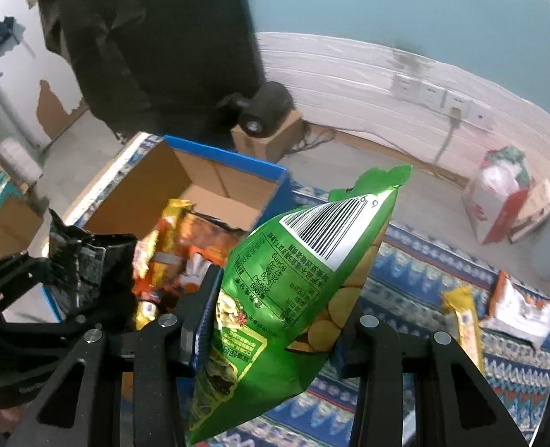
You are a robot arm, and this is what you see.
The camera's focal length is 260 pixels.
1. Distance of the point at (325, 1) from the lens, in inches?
I'd estimate 20.5 inches.
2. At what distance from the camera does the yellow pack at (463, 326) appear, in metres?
0.221 metres, roughly.
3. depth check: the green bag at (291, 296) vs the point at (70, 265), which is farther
Farther: the point at (70, 265)
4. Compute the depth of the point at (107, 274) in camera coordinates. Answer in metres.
Roughly 0.135 metres from the viewpoint.
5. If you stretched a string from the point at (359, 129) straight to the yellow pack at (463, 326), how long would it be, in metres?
Straight line: 0.811 metres.
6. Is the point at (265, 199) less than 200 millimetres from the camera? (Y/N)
N
